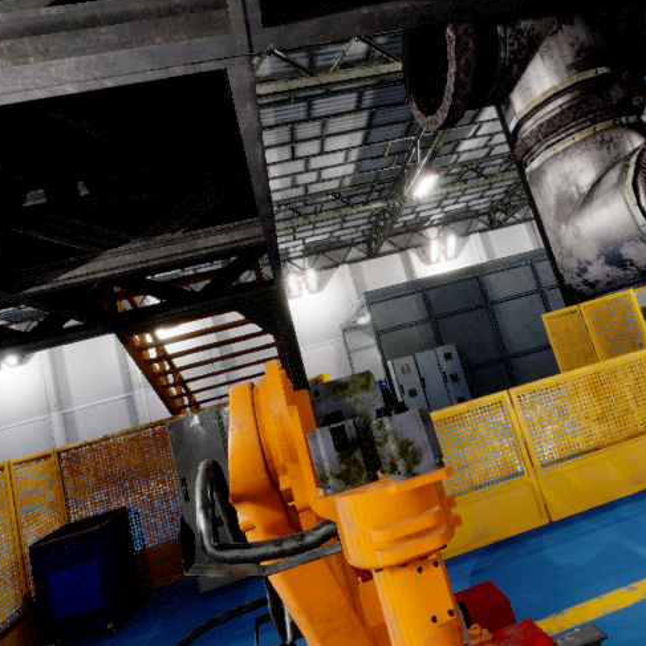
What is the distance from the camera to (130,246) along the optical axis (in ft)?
11.1

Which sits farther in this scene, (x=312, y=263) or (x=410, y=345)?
(x=312, y=263)

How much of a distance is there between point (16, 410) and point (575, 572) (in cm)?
2519

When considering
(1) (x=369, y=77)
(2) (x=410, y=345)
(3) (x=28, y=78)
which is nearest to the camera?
(3) (x=28, y=78)

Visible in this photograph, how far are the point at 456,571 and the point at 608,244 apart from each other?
12.7ft

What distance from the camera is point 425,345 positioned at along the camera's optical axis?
1368cm

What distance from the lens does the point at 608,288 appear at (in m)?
1.85

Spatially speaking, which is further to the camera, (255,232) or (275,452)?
(255,232)

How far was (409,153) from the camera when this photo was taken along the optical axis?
1473 centimetres

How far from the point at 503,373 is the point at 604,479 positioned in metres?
9.27

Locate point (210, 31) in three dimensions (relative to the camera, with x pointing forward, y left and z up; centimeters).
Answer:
(143, 38, 99)

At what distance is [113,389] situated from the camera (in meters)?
22.2

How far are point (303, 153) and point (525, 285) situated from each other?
28.4ft

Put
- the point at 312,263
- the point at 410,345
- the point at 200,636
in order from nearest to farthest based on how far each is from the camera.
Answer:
1. the point at 200,636
2. the point at 410,345
3. the point at 312,263

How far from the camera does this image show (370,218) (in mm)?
20558

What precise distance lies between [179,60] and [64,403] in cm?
2448

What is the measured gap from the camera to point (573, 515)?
4696 mm

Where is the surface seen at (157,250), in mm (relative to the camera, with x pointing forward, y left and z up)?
(3434, 1315, 590)

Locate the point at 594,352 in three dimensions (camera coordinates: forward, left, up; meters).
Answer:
(6.09, -4.01, -0.42)

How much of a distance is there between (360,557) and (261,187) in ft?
7.13

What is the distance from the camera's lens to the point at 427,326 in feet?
45.2

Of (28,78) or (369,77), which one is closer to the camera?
(28,78)

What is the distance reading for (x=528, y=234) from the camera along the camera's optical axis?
81.3 feet
